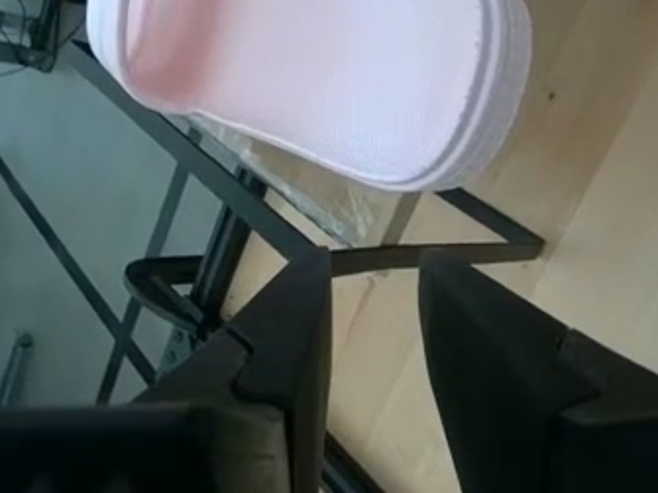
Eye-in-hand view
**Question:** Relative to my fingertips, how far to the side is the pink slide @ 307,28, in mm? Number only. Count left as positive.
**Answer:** 15

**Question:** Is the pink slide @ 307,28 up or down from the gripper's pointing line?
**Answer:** up

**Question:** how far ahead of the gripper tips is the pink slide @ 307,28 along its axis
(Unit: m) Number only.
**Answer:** 0.127

